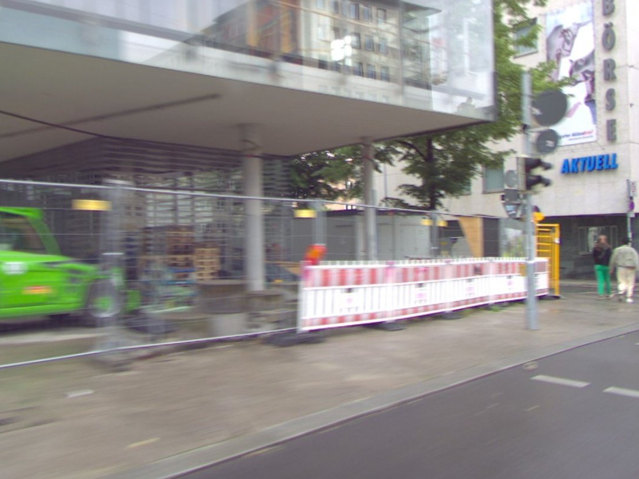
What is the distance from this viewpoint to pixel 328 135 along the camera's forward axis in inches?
726

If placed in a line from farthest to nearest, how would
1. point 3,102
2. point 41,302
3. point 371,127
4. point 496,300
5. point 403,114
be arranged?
1. point 371,127
2. point 403,114
3. point 496,300
4. point 3,102
5. point 41,302

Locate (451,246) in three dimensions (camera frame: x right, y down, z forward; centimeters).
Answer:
(567, 28, 2738)

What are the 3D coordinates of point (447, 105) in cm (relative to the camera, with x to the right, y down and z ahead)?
(307, -320, 1524)

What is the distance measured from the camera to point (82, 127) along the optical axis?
48.2 feet

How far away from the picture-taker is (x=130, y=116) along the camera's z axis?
44.9 feet

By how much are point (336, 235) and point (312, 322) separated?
15492 mm

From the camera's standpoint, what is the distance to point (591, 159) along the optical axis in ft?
92.1

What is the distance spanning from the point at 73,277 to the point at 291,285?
139 inches

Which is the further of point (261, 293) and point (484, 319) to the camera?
point (484, 319)

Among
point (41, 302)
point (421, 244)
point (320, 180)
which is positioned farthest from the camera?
point (320, 180)

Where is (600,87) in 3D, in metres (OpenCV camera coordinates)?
(11.86, -6.33, 27.72)

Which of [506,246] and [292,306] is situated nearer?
[292,306]

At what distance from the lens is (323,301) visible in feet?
34.1

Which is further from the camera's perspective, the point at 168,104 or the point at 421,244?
the point at 421,244

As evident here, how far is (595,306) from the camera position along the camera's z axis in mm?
14628

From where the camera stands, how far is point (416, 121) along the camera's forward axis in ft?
55.2

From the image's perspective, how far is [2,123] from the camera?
13.6m

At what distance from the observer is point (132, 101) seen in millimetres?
12062

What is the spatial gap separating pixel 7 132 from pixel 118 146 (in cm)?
475

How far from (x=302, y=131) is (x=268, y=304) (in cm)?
925

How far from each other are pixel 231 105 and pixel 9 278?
22.1ft

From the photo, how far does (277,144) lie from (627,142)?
1585cm
